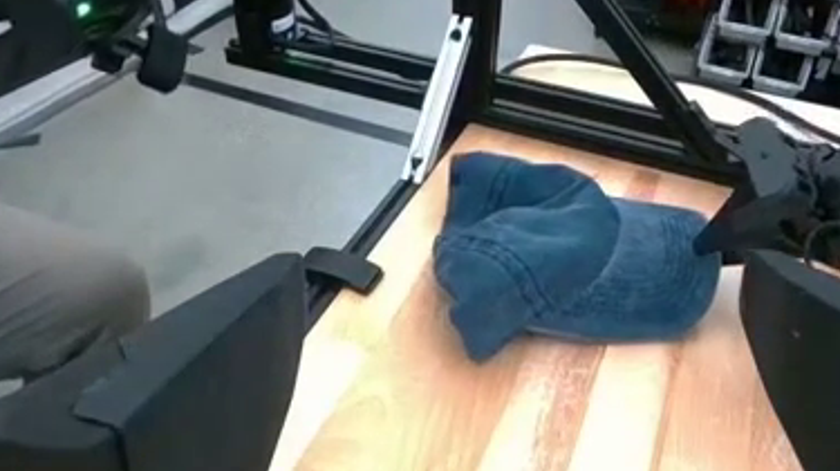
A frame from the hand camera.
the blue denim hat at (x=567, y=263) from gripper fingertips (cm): 35.9
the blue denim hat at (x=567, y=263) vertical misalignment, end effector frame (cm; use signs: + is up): -16.8
